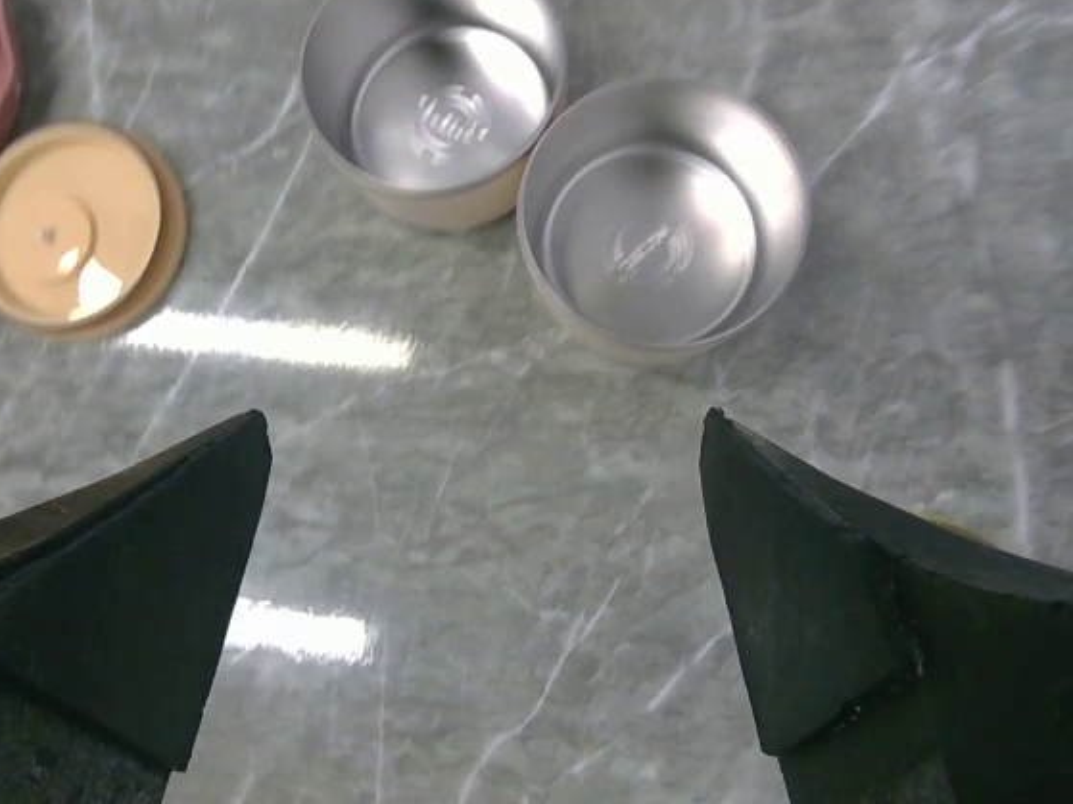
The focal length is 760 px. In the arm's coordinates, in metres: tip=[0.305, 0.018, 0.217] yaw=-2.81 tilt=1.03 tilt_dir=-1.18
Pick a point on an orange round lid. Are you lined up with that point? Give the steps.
Orange round lid: at (66, 210)
Where the gripper would land if lowered vertically: (545, 446)
Offset right in the image ≈ -0.244 m
Offset up in the image ≈ 0.119 m
Image right, in the arm's axes = (cos(yaw), sin(yaw)) = (cos(-2.81), sin(-2.81)) = (-0.946, -0.326)
Image up, in the arm's axes = (-sin(yaw), cos(yaw)) = (0.326, -0.946)
Move = offset right × image right + offset up × image up = -0.244 × (-0.946, -0.326) + 0.119 × (0.326, -0.946) = (0.270, -0.033) m
New position = tip + move = (0.305, 0.018) + (0.270, -0.033) = (0.575, -0.015) m
Distance to move = √(0.270² + (-0.033)²) = 0.272 m
Lined up (within 0.02 m)? 0.272 ≥ 0.02, so no
